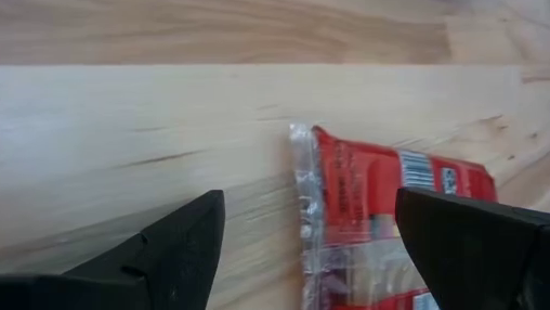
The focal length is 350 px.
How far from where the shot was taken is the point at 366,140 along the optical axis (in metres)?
0.177

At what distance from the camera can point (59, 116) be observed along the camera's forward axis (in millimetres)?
96

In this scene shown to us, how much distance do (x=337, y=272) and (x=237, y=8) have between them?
0.109 meters

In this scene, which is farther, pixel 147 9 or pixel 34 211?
pixel 147 9

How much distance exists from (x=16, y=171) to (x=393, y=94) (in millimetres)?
175

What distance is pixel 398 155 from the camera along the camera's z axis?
156mm

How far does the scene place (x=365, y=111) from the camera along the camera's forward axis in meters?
0.179

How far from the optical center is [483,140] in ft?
0.879

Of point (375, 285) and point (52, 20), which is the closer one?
point (52, 20)

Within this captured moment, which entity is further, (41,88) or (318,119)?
(318,119)

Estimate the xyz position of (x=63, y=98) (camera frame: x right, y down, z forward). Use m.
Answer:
(-0.059, -0.016, 0.097)

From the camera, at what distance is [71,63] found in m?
0.099

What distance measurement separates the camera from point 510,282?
0.061m

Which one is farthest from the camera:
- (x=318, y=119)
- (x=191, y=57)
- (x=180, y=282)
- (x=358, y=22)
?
(x=358, y=22)

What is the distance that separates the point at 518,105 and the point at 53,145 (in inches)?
14.87

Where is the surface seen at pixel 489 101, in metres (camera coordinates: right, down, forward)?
(0.178, -0.044, 0.286)

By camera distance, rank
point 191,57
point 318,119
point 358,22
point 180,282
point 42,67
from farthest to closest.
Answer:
point 358,22
point 318,119
point 191,57
point 42,67
point 180,282

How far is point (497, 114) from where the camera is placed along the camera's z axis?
0.960 feet

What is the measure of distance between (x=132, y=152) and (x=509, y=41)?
0.374 meters

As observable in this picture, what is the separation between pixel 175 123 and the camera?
0.116 metres

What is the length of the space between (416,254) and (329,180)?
4.6 centimetres

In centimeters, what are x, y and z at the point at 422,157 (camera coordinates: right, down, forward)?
(7.2, 0.1, 17.0)
